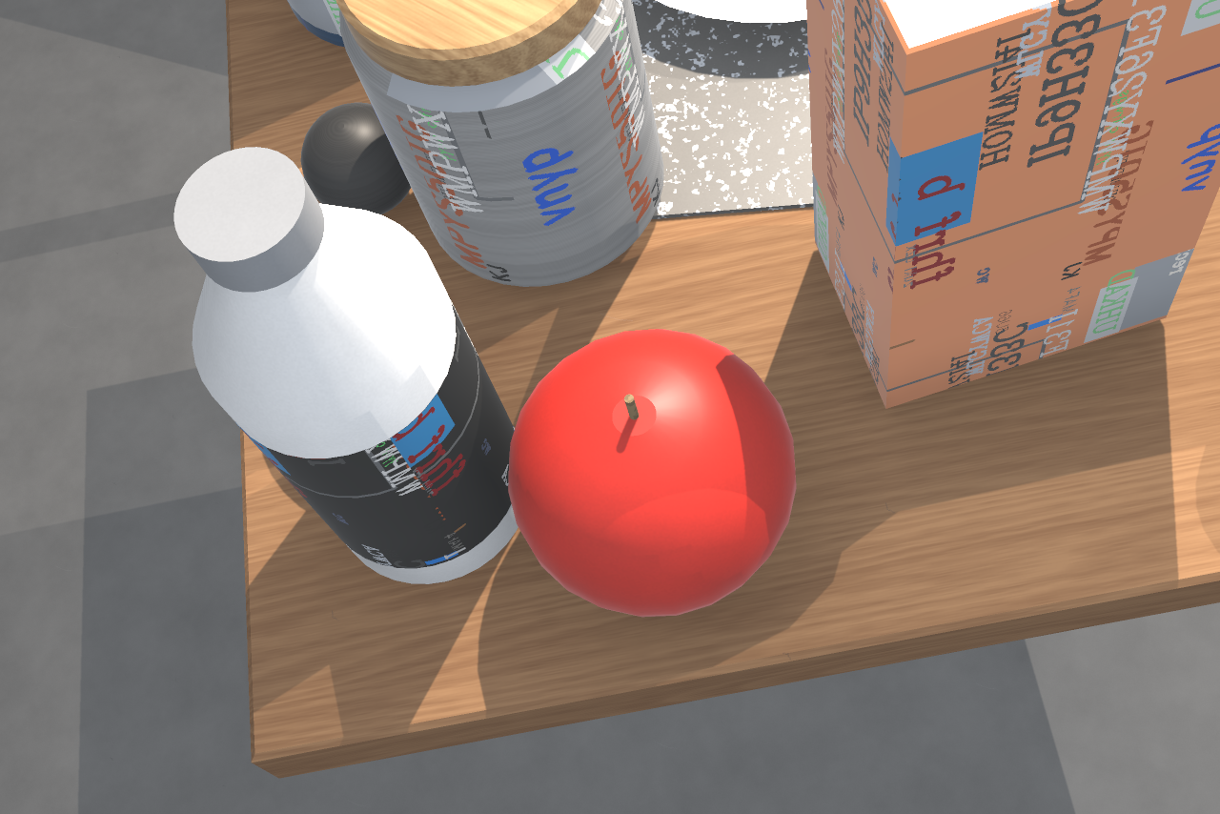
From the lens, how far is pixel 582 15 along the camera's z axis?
38.7cm

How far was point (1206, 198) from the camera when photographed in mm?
384

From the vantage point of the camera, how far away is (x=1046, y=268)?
39.3 cm

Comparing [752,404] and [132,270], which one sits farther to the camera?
[132,270]

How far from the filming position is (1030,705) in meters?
1.094

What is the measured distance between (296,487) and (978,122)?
0.664 ft

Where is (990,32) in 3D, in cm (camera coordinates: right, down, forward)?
(7.9, -7.8, 29.5)

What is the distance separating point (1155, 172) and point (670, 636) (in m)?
0.187

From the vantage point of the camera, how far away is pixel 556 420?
38.3 cm

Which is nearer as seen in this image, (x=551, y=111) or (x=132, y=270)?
(x=551, y=111)

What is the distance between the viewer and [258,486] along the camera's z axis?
0.469 metres

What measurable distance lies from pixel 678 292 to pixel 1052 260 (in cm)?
13.2

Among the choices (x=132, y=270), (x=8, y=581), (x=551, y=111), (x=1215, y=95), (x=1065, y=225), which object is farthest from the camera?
(x=132, y=270)

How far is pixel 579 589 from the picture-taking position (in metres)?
0.393

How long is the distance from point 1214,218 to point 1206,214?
0.246 feet

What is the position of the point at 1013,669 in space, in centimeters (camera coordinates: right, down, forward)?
(31.4, 20.4, 110.8)

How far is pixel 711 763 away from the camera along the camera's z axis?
1111 mm

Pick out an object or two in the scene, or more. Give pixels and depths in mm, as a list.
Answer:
- ball [353, 161]: 477 mm
